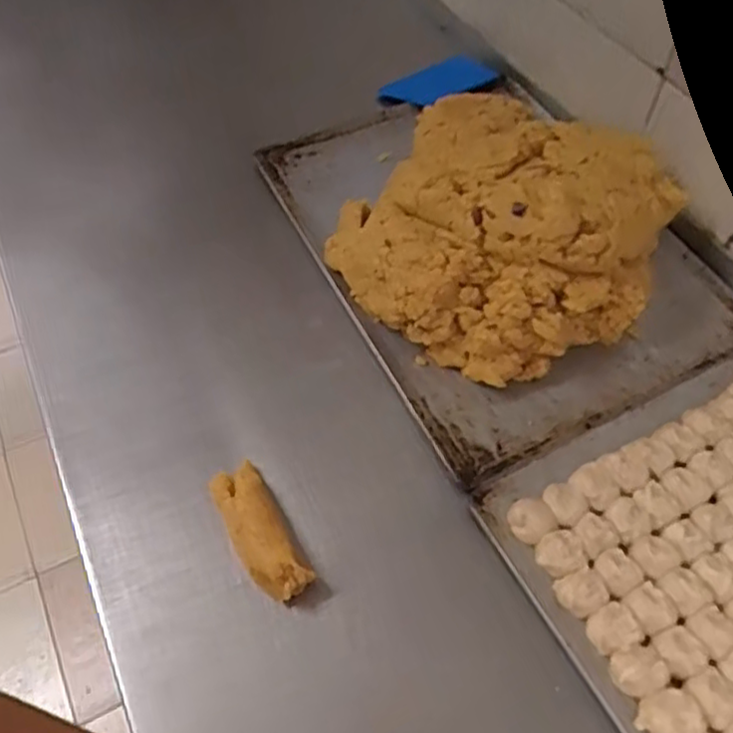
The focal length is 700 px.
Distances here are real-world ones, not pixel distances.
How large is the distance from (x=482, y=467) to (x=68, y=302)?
456mm

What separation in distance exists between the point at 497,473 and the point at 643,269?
0.223 m

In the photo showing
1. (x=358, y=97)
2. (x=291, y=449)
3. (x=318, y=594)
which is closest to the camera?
(x=318, y=594)

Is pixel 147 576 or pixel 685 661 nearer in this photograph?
pixel 685 661

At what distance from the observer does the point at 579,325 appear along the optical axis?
1.998 feet

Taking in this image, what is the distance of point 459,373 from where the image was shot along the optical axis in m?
0.611

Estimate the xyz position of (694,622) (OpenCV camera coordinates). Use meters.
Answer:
(0.218, 0.170, 0.467)

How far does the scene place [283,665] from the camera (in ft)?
1.594

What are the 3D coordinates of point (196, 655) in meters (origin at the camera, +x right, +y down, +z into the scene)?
(-0.117, 0.200, 0.487)

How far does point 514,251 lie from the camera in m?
0.583

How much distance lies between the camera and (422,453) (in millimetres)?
561

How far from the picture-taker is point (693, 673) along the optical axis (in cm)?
44.9

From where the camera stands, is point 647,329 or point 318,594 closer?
point 318,594

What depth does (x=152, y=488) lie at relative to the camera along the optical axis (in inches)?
21.91

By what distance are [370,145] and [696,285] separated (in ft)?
1.263

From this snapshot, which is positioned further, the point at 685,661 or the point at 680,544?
the point at 680,544

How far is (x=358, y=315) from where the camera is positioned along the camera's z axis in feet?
2.145

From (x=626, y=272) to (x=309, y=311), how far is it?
28.1 centimetres

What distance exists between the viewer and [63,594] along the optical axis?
4.388 feet

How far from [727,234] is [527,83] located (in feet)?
1.088

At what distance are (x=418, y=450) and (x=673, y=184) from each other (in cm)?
35.7

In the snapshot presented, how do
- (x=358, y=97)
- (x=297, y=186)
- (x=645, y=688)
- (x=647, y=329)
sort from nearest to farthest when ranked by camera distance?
(x=645, y=688) → (x=647, y=329) → (x=297, y=186) → (x=358, y=97)

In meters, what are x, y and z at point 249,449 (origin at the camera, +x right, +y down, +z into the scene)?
(-0.096, 0.068, 0.578)
